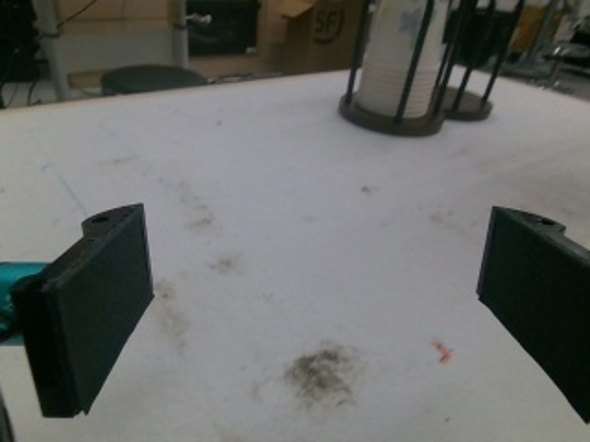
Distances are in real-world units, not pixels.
what is distance between the spot at pixel (117, 369) and the spot at pixel (135, 139)
8.5 in
How much distance lies between the spot at pixel (424, 76) and the spot at pixel (41, 238), point to point?
13.2 in
Is the spot at pixel (397, 310) out past 3 in from the camera?
yep
